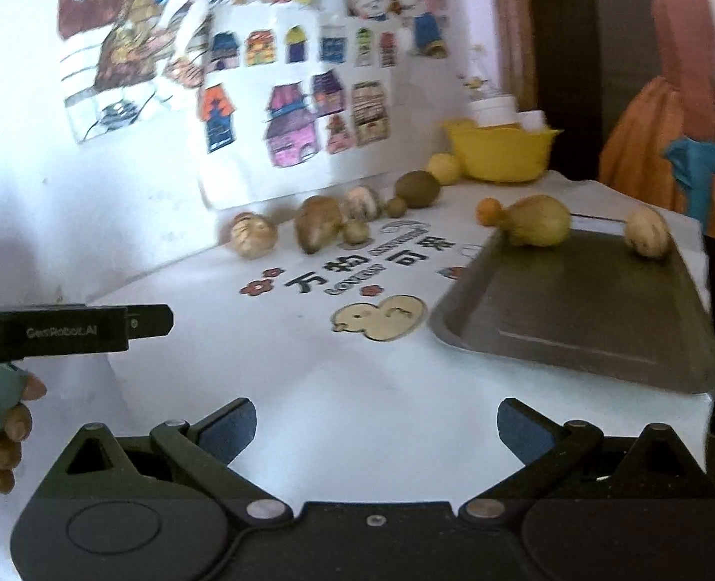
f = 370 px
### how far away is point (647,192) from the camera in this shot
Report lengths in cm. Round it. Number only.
67

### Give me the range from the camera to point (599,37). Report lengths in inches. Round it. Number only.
23

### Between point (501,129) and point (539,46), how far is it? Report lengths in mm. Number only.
307

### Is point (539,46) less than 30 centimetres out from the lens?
No.

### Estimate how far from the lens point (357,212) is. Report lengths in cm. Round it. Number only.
47

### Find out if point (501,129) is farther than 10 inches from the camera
Yes.

